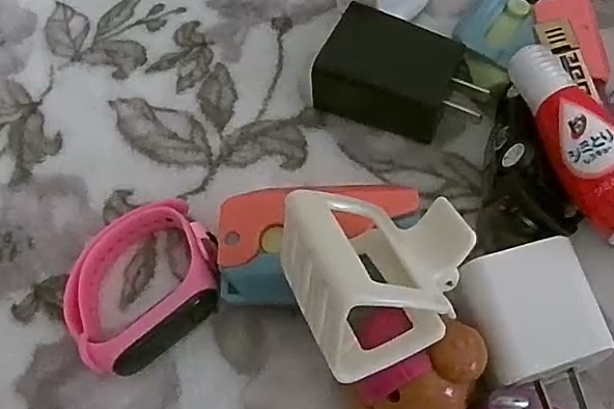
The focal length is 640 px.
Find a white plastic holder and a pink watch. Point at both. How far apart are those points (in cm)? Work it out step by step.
White plastic holder: pixel (419, 258), depth ≈ 18.2 cm
Pink watch: pixel (126, 353), depth ≈ 20.6 cm
Gap across the image ≈ 9.8 cm
Depth gap = 20.6 - 18.2 = 2.4 cm
Straight-line distance = √(gap across the image² + depth gap²) = √(9.8² + 2.4²) = 10.1 cm
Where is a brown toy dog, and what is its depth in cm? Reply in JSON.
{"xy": [419, 394], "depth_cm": 17.7}
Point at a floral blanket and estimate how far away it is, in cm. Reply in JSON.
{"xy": [51, 6], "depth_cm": 30.3}
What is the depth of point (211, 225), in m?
0.240
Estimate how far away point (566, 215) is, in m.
0.203
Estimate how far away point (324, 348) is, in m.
0.173
